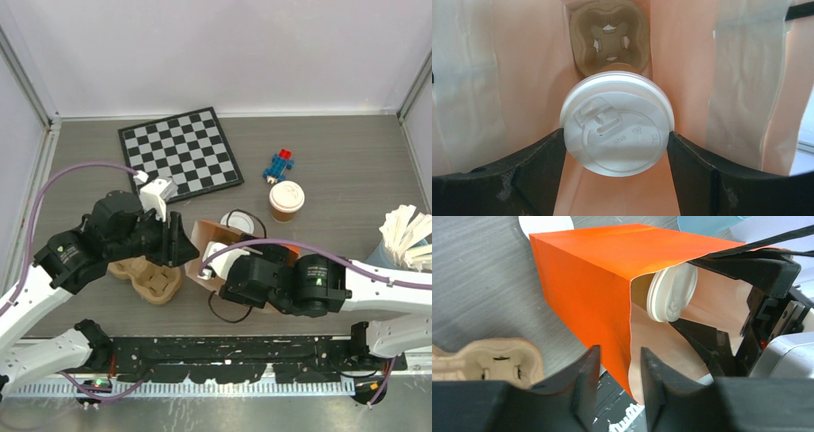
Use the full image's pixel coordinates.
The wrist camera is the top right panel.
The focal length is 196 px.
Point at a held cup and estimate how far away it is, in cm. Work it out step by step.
Position in the image: (616, 118)
Endpoints: (560, 124), (674, 124)
Span in the image = 674 - 560 = 114 px
Actual span ≈ 8.1 cm
Distance from the camera = focal length * actual span / span in the image = 196 * 8.1 / 114 = 13.9 cm
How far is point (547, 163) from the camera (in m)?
0.107
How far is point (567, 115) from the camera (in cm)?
13.4
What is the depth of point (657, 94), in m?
0.133
